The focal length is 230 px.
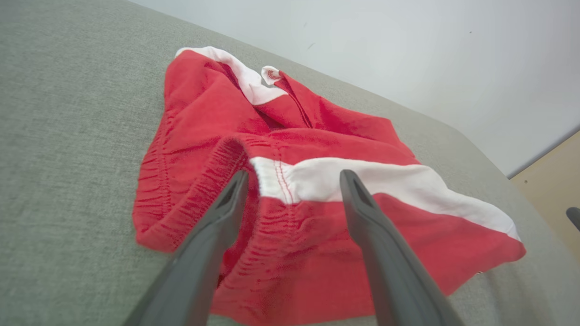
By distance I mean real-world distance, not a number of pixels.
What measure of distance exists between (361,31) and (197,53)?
1.684ft

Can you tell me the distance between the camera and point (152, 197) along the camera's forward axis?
122 millimetres

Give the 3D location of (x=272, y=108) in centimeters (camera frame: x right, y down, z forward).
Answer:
(-1.4, -4.5, 19.1)

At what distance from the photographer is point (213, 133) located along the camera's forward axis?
136mm

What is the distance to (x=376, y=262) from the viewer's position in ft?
0.225

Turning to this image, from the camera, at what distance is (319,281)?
0.423ft

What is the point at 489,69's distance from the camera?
0.685 meters

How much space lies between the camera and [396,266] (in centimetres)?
6.4

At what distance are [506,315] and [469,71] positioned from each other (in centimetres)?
72.2

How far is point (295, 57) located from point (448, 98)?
0.533m

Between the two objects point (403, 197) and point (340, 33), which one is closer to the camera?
point (403, 197)

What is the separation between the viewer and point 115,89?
17.0cm

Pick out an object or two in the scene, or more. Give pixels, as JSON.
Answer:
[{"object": "shorts", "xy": [291, 147]}]

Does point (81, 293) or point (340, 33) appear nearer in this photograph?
point (81, 293)

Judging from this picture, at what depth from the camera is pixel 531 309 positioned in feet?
0.755

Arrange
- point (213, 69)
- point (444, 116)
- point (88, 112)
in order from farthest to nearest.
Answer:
point (444, 116) > point (213, 69) > point (88, 112)

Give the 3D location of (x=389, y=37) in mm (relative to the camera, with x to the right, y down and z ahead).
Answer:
(255, -320, 583)

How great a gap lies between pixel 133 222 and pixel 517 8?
935 millimetres
